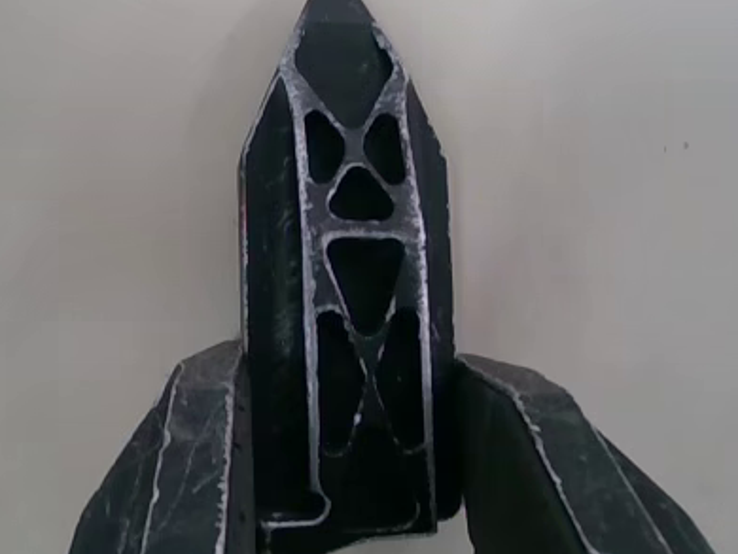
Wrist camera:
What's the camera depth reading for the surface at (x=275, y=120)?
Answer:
about 3.5 inches
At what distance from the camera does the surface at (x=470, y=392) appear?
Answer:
about 3.4 inches
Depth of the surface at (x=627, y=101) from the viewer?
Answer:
about 4.3 inches
